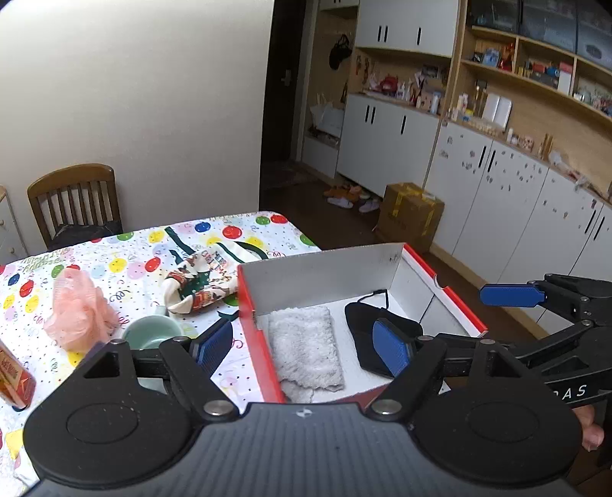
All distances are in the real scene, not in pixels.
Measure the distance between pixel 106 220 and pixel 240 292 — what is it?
983mm

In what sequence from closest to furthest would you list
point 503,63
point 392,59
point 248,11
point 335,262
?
point 335,262
point 248,11
point 503,63
point 392,59

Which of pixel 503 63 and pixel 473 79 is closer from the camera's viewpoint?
pixel 503 63

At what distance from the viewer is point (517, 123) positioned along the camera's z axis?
53.12 inches

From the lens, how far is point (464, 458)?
0.036 m

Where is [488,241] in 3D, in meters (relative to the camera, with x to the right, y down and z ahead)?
(1.161, -0.081, 1.525)

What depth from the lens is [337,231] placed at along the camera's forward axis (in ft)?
6.819

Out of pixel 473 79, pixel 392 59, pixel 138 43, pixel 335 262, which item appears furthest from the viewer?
pixel 392 59

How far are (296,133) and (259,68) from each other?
195.3 cm

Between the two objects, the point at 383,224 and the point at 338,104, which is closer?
the point at 383,224

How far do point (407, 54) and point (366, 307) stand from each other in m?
2.173

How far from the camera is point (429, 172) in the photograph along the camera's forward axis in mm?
1785

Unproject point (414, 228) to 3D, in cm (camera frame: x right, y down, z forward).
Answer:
(70.4, -16.4, 172.3)

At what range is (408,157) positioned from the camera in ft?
6.229

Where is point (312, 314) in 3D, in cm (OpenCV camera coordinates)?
(1.3, 8.6, 40.9)

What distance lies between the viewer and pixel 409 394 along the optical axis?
0.062 metres

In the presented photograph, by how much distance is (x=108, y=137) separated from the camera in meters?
0.881

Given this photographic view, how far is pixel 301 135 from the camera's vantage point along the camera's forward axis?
2.924 meters

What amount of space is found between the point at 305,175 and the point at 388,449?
298.3 cm

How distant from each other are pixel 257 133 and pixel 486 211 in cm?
139.9

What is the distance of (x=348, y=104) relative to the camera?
7.341ft

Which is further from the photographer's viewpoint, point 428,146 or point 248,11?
point 428,146

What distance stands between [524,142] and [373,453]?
2065 millimetres
